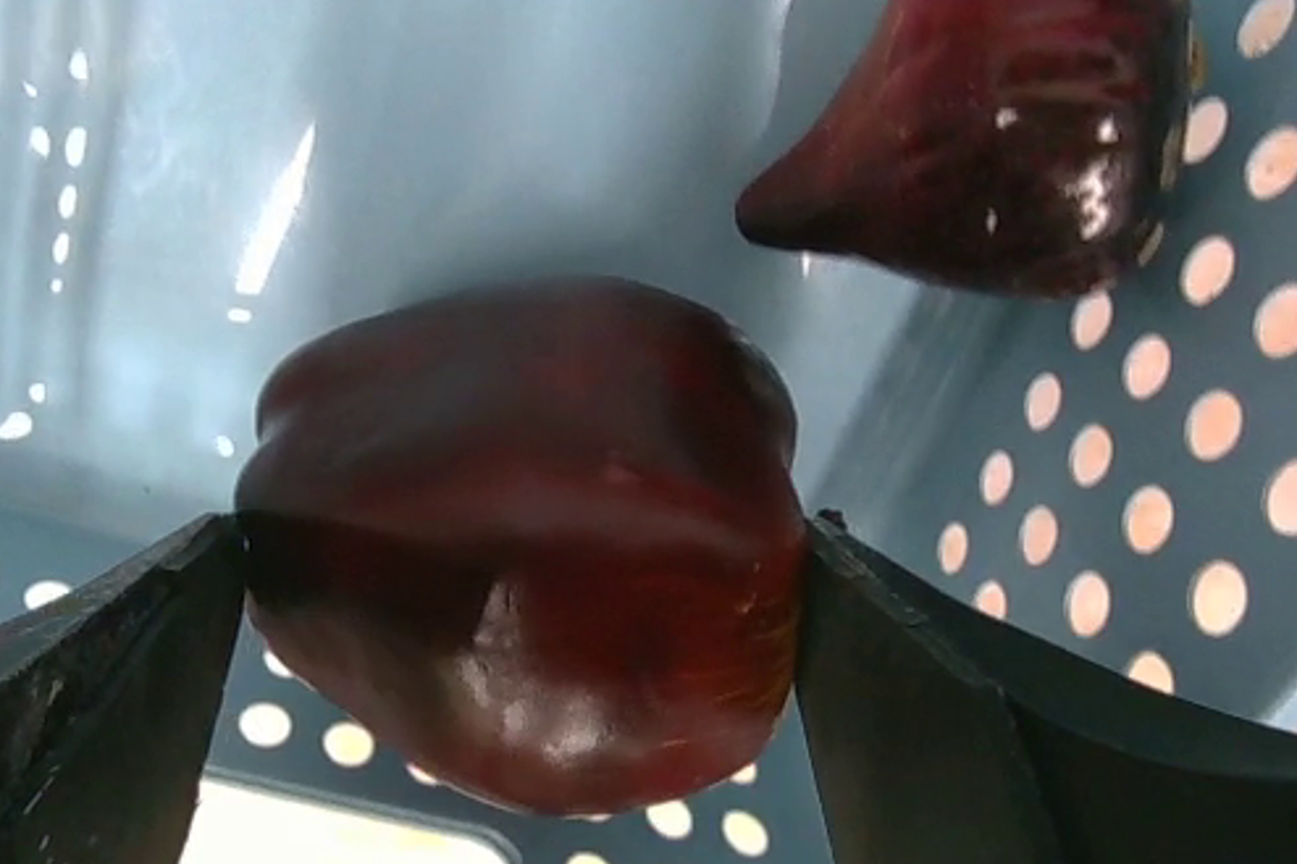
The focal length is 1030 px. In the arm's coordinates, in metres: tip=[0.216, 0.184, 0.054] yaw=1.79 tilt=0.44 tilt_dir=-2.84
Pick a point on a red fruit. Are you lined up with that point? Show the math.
Red fruit: pixel (521, 516)
Spot straight below the gripper: (514, 531)
Gap right in the picture ≈ 0.002 m
Gap up in the picture ≈ 0.018 m
Picture right, in the arm's axes = (cos(yaw), sin(yaw)) = (cos(1.79), sin(1.79)) = (-0.217, 0.976)
Picture up, in the arm's axes = (-sin(yaw), cos(yaw)) = (-0.976, -0.217)
Move = gap right × picture right + gap up × picture up = 0.002 × (-0.217, 0.976) + 0.018 × (-0.976, -0.217) = (-0.018, -0.002) m
Goal = tip + move = (0.216, 0.184) + (-0.018, -0.002) = (0.198, 0.182) m
Distance to move = √((-0.018)² + (-0.002)²) = 0.018 m
Lined up (within 0.02 m)? 0.018 < 0.02, so yes
